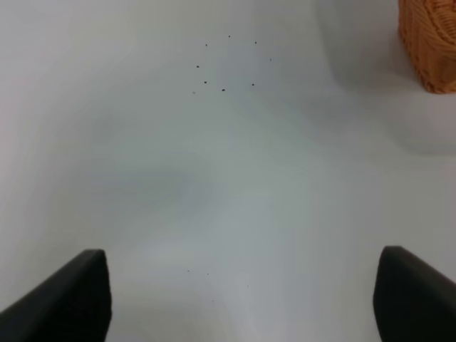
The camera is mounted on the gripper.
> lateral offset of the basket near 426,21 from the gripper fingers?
Right 18.3cm
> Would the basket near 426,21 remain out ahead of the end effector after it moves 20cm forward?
Yes
